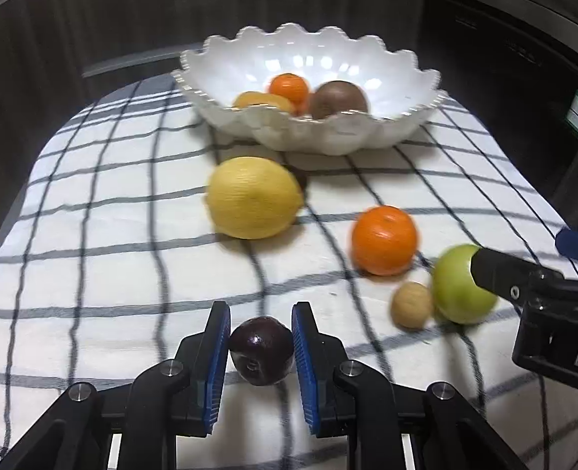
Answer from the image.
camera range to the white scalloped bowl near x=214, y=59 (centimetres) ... 32.9
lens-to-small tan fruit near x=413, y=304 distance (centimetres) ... 16.2
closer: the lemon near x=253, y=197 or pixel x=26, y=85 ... lemon near x=253, y=197
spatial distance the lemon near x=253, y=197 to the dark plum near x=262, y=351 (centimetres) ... 9.7
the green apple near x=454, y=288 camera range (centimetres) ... 15.3
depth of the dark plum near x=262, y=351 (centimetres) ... 10.8
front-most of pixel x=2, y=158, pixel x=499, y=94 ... pixel x=499, y=94
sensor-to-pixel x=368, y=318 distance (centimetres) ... 17.8
